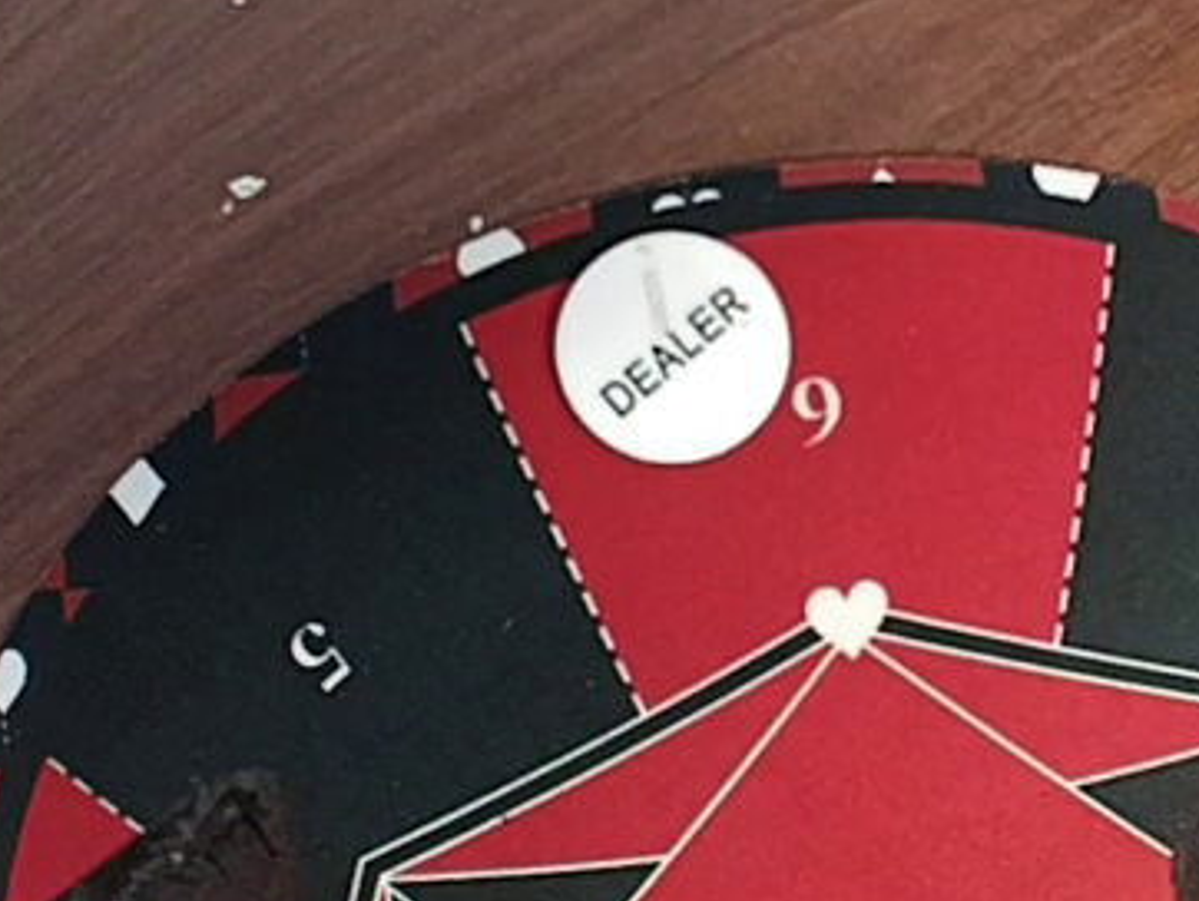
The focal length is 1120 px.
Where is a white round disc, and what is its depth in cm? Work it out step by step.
Location: (674, 342)
Opposite edges: (554, 346), (789, 346)
Size in pixels = 789 - 554 = 235 px
Real size ~ 4.8 cm
Distance from the camera = focal length * real size / size in pixels = 1120 * 4.8 / 235 = 22.9 cm
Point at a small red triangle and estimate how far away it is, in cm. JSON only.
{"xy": [253, 392], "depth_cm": 22.3}
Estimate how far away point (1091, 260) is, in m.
0.237
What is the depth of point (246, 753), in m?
0.206
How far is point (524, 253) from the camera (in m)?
0.232
